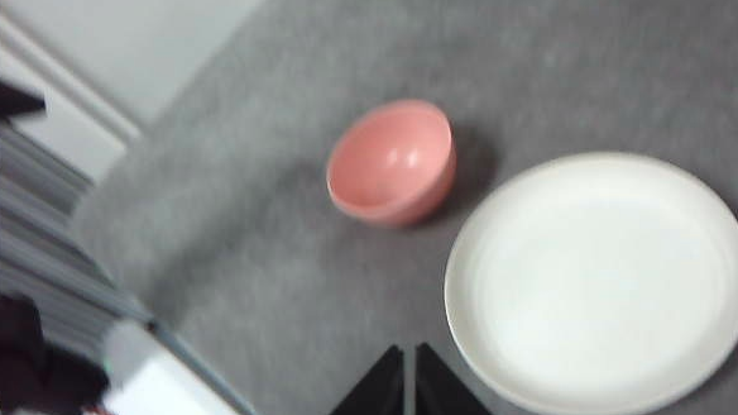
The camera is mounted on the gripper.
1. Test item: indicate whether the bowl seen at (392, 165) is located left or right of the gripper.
left
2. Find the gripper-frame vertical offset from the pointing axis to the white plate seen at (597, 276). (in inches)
down by 4.3in
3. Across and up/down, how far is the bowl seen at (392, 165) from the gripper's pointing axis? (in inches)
left by 0.5in / down by 2.8in
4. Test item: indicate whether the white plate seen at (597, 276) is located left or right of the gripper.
right
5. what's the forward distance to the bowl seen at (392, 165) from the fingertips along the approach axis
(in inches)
16.9in
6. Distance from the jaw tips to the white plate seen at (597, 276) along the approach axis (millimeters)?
265mm
